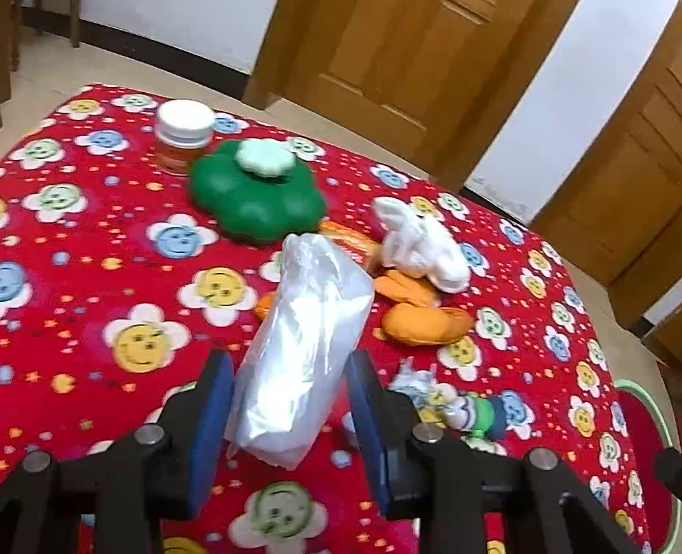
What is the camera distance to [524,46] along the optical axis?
1136 millimetres

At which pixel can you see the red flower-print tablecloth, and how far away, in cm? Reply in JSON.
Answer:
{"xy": [0, 349], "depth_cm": 12.6}

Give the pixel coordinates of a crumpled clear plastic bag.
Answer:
(305, 342)

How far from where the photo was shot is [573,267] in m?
1.875

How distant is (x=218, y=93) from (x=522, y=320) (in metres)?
1.579

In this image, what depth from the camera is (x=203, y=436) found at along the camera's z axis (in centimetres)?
7.8

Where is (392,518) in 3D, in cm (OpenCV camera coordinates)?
(1.2, 5.0, 7.0)

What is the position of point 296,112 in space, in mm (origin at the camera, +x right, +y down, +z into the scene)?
(-184, -728, 1621)

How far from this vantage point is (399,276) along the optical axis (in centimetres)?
25.6

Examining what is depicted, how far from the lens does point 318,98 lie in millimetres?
1626

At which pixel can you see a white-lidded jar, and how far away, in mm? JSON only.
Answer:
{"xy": [185, 136], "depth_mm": 230}

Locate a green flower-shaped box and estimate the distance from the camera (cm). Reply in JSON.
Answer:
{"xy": [258, 199], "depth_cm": 23.4}

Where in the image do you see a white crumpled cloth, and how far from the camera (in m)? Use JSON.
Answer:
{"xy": [416, 244], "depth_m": 0.249}

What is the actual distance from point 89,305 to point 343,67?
1.636 meters

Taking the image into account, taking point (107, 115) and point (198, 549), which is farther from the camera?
point (107, 115)

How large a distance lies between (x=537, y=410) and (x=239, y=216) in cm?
24.6

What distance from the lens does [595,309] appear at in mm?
1706

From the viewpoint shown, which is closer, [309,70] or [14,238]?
[14,238]

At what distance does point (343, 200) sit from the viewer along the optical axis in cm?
30.7

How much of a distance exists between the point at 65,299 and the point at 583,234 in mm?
2146

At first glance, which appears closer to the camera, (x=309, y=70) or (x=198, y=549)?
(x=198, y=549)

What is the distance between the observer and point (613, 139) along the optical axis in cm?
121.7
